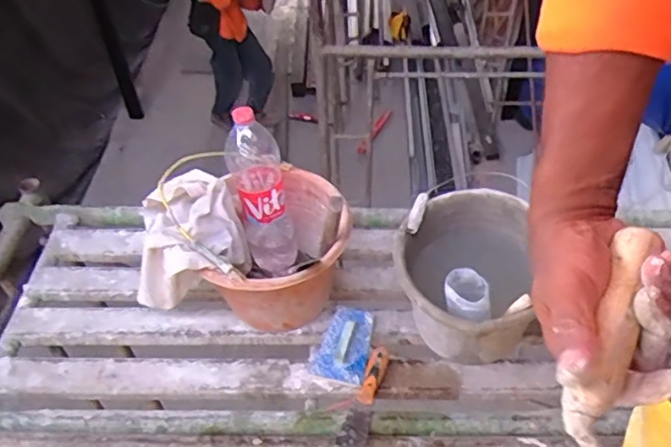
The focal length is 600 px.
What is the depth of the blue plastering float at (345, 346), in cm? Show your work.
Endpoints: (353, 308), (331, 381)
Actual span ≈ 13.5 cm
Apparent span = √((353 − 331)² + (381 − 308)²) = 76 px
Distance = focal length × actual span ÷ apparent span = 600 × 13.5 ÷ 76 = 106.6 cm
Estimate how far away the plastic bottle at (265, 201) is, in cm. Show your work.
Endpoints: (239, 106), (282, 276)
Actual span ≈ 30.7 cm
Apparent span = √((282 − 239)² + (276 − 106)²) = 175 px
Distance = focal length × actual span ÷ apparent span = 600 × 30.7 ÷ 175 = 105.3 cm
